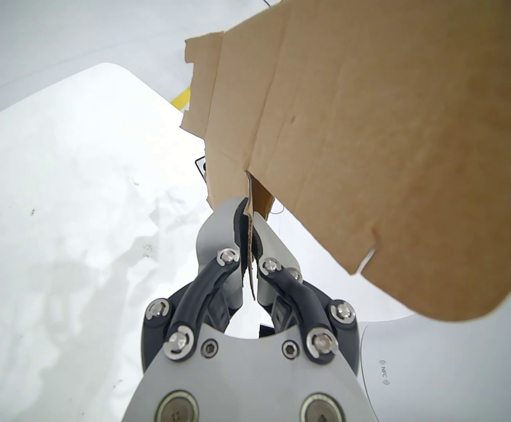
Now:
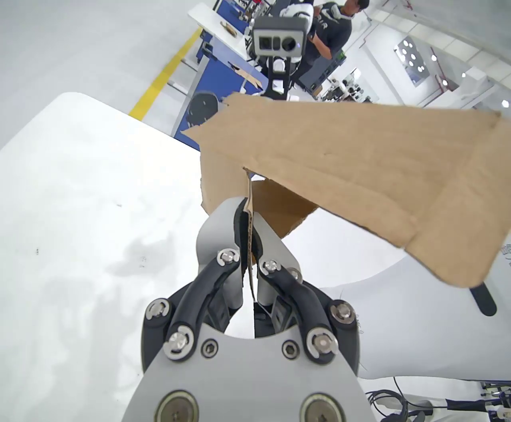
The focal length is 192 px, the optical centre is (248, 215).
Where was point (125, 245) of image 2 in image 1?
[133, 227]
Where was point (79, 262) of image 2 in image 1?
[76, 235]
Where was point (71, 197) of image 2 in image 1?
[87, 163]
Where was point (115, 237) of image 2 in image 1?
[124, 217]
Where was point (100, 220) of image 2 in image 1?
[112, 194]
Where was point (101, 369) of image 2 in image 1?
[71, 371]
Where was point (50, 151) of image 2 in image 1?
[77, 112]
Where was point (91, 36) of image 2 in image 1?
[140, 33]
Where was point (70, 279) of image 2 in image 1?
[61, 252]
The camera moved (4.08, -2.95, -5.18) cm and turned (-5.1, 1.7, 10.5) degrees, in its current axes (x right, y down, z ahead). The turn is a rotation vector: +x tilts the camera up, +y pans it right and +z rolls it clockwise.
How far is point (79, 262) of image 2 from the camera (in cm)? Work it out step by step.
In image 1: (76, 235)
Lens distortion: too large to triangulate
Estimated depth ≈ 32.0 cm
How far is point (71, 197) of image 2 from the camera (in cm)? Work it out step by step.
In image 1: (87, 163)
Lens distortion: too large to triangulate
Estimated depth ≈ 35.8 cm
